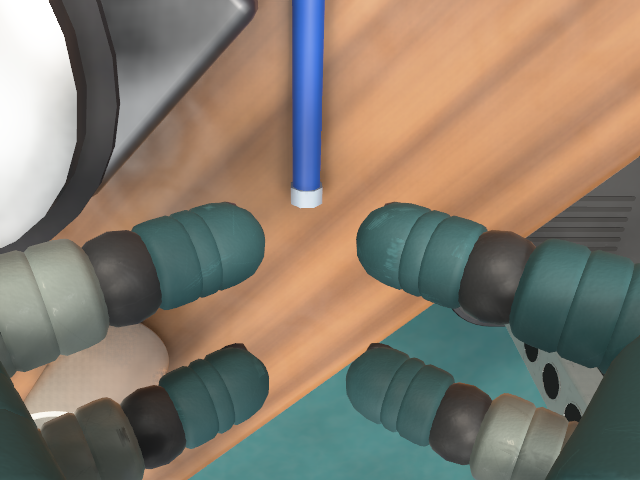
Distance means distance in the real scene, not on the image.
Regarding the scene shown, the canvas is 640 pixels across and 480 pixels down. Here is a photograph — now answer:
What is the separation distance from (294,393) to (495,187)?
0.209 m

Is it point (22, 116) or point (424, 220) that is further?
point (22, 116)

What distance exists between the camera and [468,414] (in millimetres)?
101

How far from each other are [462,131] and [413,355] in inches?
50.03

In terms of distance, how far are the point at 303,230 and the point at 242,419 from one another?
0.688ft

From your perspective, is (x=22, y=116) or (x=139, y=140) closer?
(x=22, y=116)

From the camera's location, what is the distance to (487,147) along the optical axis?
0.953 feet

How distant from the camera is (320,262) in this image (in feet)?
1.075

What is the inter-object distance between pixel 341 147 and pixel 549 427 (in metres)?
0.213

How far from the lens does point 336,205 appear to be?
307mm

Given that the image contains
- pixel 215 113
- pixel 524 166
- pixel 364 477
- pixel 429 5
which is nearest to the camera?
pixel 429 5

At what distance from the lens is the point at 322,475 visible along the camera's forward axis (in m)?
1.751

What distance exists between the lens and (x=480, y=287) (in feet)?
0.269

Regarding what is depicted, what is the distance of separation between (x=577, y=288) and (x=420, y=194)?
0.233m

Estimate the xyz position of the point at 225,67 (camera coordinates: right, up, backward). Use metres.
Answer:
(-0.049, 0.089, -0.265)

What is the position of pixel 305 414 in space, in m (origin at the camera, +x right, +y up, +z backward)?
(-0.045, -0.541, -1.594)

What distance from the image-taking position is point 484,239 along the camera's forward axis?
85 millimetres

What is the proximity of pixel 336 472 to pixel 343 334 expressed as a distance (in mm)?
1564

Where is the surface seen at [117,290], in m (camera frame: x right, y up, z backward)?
(-0.031, -0.008, -0.079)

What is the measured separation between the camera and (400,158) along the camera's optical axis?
0.960 feet

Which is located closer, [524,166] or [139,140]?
[139,140]

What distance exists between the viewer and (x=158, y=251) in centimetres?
8.3

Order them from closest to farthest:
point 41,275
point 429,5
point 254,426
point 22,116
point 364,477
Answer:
point 41,275, point 22,116, point 429,5, point 254,426, point 364,477
